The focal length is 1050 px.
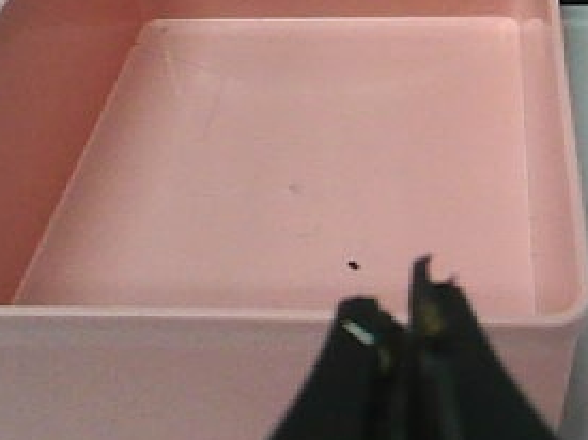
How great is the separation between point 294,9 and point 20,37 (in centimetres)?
18.0

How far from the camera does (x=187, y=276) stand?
462 mm

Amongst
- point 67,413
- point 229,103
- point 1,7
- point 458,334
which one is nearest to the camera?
point 458,334

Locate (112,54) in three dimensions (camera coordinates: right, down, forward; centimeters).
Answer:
(-9.6, -8.8, 56.3)

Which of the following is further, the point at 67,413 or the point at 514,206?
the point at 514,206

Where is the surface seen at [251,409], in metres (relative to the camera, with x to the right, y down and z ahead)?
(-0.013, 0.059, 0.349)

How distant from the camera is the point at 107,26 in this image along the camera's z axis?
21.88 inches

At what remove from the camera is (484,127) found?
0.513 metres

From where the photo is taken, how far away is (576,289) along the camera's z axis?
12.09 inches

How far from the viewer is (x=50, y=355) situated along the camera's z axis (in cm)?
33.8

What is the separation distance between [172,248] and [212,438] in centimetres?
12.8

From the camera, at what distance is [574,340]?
1.001 feet

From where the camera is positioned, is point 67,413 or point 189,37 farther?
point 189,37

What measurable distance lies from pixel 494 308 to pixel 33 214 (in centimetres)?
20.5

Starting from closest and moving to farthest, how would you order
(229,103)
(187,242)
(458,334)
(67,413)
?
(458,334) < (67,413) < (187,242) < (229,103)

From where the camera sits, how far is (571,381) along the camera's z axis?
0.406 m

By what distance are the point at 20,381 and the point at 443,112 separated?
25.7cm

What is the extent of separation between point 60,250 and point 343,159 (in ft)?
0.441

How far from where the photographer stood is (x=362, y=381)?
0.095 m

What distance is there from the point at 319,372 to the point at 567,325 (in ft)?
0.707

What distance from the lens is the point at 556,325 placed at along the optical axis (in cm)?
29.8

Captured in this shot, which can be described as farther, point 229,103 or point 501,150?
point 229,103

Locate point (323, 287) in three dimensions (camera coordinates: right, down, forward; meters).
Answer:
(0.013, 0.028, 0.449)
